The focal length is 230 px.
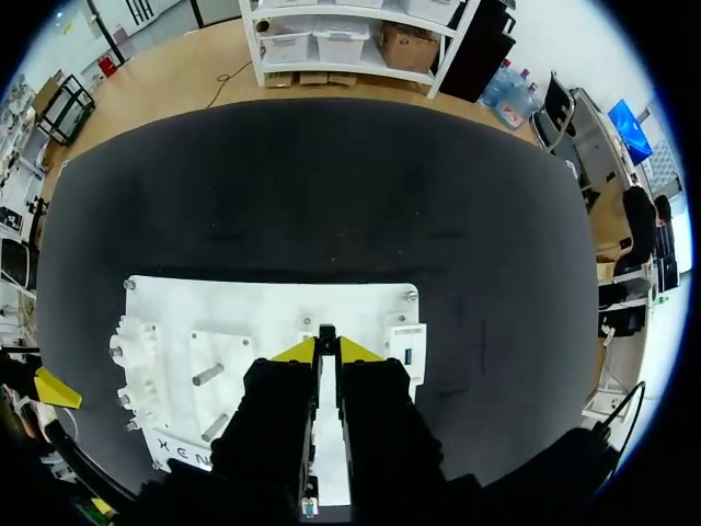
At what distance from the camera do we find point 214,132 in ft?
0.72

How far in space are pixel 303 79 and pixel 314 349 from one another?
1.47 m

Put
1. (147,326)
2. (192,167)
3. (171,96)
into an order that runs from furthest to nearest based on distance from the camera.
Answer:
(171,96) → (192,167) → (147,326)

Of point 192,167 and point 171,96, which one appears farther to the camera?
point 171,96

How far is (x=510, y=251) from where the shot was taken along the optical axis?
21.2 centimetres

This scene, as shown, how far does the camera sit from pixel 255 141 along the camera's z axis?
0.22 m

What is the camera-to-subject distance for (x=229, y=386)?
160 millimetres

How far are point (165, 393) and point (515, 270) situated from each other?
15.64 inches

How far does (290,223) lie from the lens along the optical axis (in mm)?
201

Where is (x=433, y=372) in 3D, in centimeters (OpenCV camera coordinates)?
(8.8, 10.7, 18.1)

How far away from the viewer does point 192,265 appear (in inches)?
7.37

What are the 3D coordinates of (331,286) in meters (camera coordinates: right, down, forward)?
(-0.005, 0.025, 0.188)

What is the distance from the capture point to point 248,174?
20.9 cm

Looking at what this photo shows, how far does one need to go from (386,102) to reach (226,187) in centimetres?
21.7

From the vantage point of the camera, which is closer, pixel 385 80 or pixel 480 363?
pixel 480 363

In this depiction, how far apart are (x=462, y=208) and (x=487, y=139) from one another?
14.2 centimetres

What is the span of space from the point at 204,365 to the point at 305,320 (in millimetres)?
102

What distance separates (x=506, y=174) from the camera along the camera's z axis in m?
0.23

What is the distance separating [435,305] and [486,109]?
1786 millimetres

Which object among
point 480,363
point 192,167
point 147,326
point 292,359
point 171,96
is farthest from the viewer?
point 171,96

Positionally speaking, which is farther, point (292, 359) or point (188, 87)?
point (188, 87)

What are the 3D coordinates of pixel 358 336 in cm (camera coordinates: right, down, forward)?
(1.7, 6.6, 18.1)

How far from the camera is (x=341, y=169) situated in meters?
0.22
